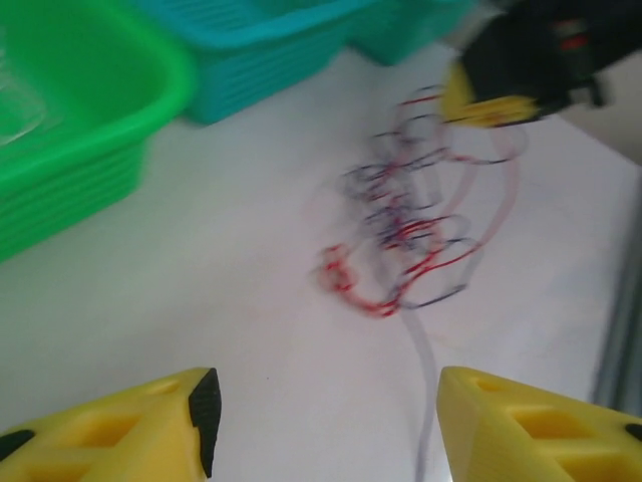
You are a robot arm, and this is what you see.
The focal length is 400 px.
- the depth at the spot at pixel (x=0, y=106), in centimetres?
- approx. 29.8 centimetres
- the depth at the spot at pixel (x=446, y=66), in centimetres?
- approx. 54.2 centimetres
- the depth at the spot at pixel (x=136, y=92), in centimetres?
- approx. 27.6 centimetres
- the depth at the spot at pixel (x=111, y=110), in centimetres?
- approx. 30.3 centimetres
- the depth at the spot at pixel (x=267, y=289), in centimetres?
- approx. 27.9 centimetres
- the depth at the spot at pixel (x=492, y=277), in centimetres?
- approx. 34.1 centimetres
